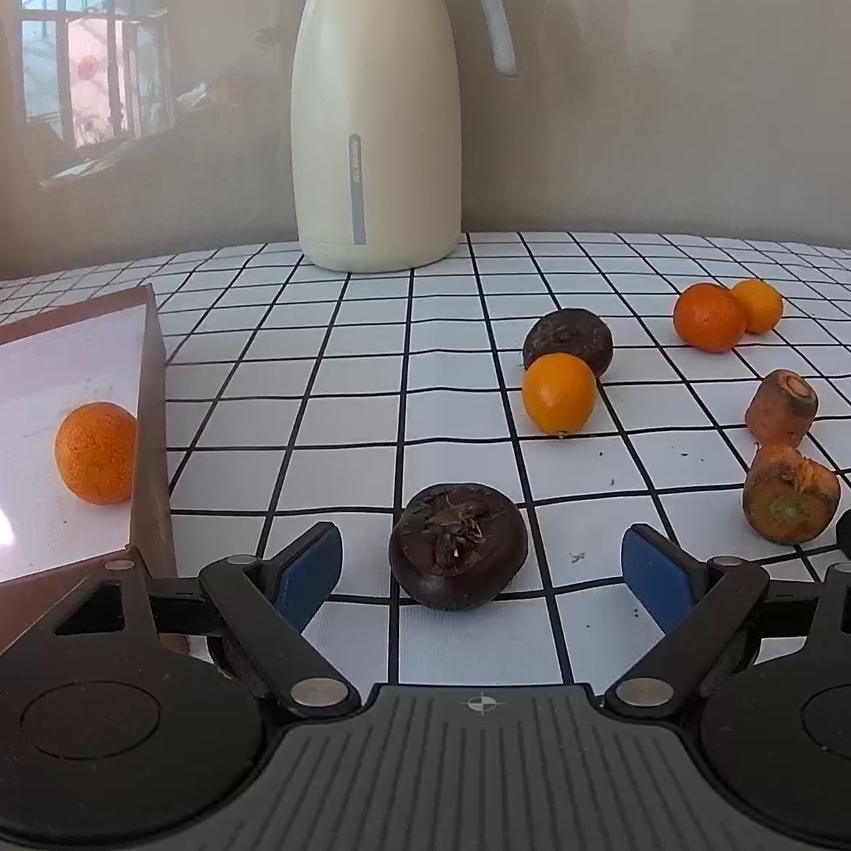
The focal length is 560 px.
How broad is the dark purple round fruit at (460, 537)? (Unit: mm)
41 mm

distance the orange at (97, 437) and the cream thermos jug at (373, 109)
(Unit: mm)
281 mm

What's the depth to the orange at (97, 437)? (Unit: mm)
167 mm

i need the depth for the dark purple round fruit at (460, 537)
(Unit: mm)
150 mm

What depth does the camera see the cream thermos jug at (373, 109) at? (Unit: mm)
338 mm

